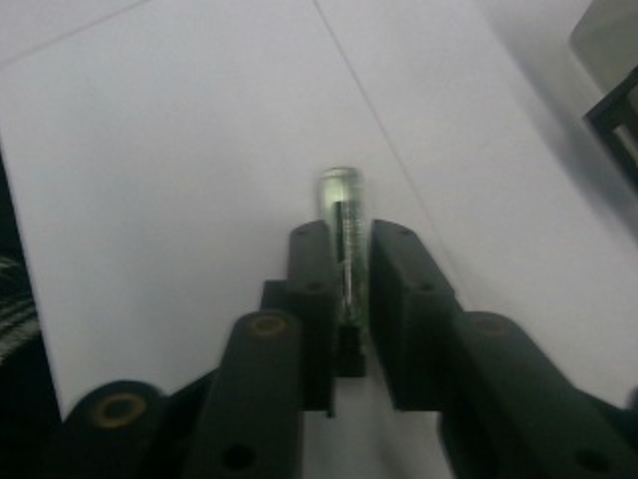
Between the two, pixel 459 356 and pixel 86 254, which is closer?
pixel 459 356

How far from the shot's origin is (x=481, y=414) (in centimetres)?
5.8

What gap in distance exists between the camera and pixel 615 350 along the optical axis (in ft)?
0.339

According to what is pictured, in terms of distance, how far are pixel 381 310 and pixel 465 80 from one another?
2.94 inches

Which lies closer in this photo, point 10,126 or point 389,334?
point 389,334

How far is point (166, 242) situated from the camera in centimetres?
11.8

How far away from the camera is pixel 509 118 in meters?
0.118

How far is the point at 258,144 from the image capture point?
12.2 centimetres

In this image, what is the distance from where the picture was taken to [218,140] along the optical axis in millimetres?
124

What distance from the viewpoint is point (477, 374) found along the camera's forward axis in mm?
61

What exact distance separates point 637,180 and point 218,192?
104 millimetres

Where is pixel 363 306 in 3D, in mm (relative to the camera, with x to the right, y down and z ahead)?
(9, 14, 92)

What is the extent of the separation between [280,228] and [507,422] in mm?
76

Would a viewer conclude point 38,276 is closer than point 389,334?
No

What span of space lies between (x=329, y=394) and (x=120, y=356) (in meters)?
0.064

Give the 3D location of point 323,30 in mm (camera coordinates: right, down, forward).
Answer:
(1, -62, 129)

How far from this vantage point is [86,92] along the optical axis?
0.131m
